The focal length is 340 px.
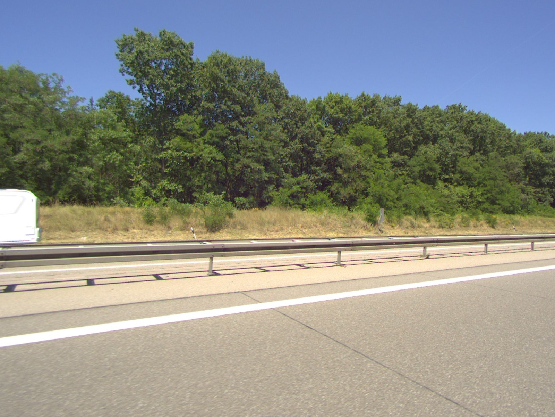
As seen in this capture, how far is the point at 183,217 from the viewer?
28.3 meters

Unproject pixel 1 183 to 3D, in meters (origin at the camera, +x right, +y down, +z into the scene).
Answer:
(-28.30, -2.49, 34.74)

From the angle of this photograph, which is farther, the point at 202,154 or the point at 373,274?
the point at 202,154

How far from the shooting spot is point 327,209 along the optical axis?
4045 centimetres

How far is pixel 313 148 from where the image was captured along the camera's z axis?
162 ft

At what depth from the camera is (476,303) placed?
5767 millimetres

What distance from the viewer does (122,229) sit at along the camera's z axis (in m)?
25.7

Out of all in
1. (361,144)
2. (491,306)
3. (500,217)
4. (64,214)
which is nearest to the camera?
(491,306)

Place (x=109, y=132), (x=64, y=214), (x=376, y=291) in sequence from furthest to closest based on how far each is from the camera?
1. (x=109, y=132)
2. (x=64, y=214)
3. (x=376, y=291)

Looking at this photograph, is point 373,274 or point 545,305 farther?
point 373,274

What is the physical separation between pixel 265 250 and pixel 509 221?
6111 centimetres

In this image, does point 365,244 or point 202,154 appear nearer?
point 365,244

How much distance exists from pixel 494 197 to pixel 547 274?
69447 mm

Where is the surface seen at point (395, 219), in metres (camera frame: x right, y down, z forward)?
(14.68, 1.26, 42.59)

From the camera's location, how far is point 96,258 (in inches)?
256

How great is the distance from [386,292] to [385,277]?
143 centimetres

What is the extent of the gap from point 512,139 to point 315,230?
68711 mm

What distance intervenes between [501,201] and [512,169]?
1273 cm

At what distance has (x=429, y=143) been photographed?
69843 mm

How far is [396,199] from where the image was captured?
45.0 meters

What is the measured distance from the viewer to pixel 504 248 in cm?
1507

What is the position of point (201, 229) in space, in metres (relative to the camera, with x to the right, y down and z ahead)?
(-6.41, 1.71, 28.63)

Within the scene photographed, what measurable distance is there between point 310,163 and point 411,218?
15622mm
